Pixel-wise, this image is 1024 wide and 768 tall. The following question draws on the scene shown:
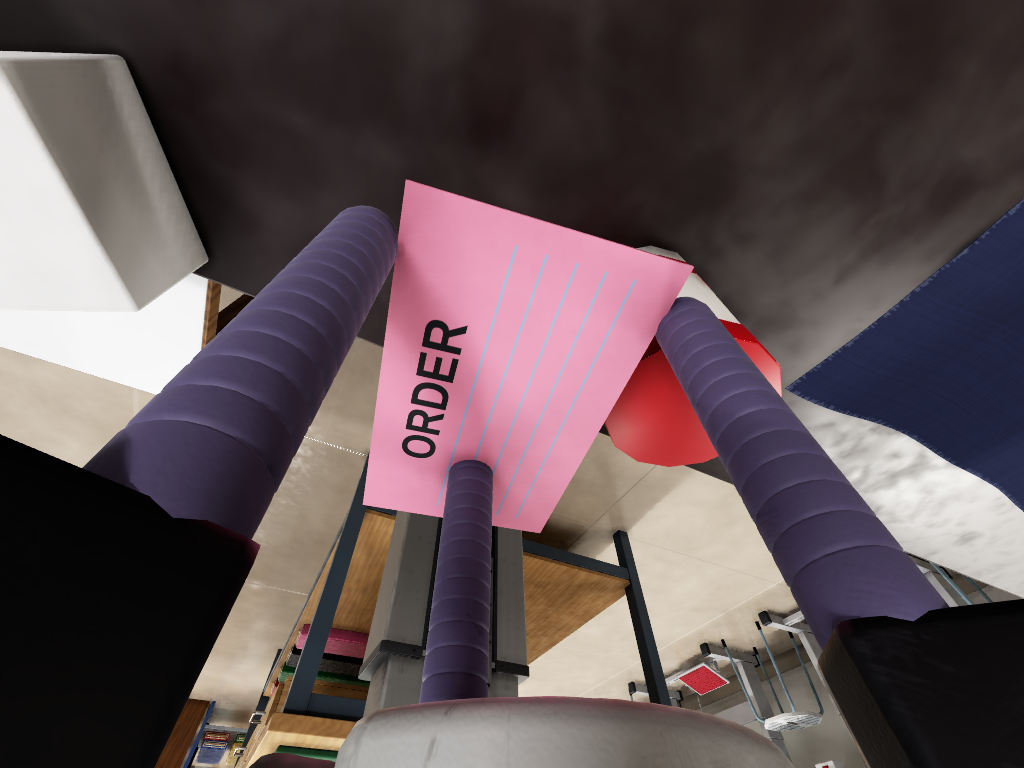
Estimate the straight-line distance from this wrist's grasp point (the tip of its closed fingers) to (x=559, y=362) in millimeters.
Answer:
19

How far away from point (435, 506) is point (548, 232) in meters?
0.118

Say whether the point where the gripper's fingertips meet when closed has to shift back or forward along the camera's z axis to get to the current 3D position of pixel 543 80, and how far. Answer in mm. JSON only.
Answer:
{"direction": "forward", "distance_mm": 48}

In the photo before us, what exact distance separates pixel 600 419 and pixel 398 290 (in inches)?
3.07

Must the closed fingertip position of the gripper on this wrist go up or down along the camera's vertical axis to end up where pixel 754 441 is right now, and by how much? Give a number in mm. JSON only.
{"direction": "down", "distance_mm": 23}

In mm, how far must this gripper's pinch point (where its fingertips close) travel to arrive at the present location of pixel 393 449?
57

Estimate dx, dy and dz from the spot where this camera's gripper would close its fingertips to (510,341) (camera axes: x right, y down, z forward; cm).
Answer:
(0.0, -0.1, -1.4)

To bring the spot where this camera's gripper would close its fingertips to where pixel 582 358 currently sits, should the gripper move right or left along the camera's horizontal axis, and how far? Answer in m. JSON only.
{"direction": "right", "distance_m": 0.022}

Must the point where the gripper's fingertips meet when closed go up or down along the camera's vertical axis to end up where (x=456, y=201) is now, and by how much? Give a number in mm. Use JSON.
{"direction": "up", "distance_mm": 32}

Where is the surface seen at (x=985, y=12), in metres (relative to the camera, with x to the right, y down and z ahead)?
(0.195, -0.153, 0.177)

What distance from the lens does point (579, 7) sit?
174mm

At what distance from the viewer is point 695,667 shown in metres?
2.810

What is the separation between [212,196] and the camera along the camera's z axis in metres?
0.215

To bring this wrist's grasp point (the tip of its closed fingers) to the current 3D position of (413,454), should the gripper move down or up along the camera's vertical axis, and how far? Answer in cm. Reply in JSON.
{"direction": "down", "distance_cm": 3.8}

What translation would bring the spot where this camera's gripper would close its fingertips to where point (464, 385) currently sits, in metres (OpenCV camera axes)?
(-0.014, 0.012, -0.004)

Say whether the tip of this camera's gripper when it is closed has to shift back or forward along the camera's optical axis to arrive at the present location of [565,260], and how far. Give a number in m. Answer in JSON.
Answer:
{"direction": "back", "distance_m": 0.029}

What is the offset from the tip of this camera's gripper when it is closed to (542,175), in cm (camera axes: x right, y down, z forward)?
(1.6, -9.1, 7.2)

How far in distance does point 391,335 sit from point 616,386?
7.2cm

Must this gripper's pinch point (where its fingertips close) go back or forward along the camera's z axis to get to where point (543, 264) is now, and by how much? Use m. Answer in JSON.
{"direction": "back", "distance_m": 0.028}

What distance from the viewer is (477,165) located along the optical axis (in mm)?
209
